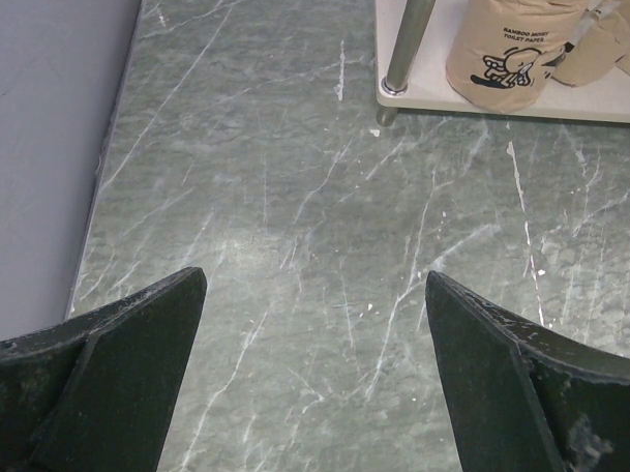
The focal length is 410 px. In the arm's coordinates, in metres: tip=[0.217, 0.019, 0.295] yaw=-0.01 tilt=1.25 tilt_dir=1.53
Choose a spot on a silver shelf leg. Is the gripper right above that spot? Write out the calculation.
Silver shelf leg: at (406, 43)
Spot straight below the gripper: (308, 352)
Gap right in the picture ≈ 0.085 m
Gap up in the picture ≈ 0.283 m
Picture right, in the arm's axes = (cos(yaw), sin(yaw)) = (cos(-0.01), sin(-0.01)) = (1.000, -0.010)
Picture up, in the arm's axes = (-sin(yaw), cos(yaw)) = (0.010, 1.000)
Move = gap right × picture right + gap up × picture up = 0.085 × (1.000, -0.010) + 0.283 × (0.010, 1.000) = (0.088, 0.282) m
Goal = tip + move = (0.217, 0.019) + (0.088, 0.282) = (0.305, 0.301) m
Length of the move = √(0.088² + 0.282²) = 0.295 m
Lined up (within 0.02 m)? 0.295 ≥ 0.02, so no
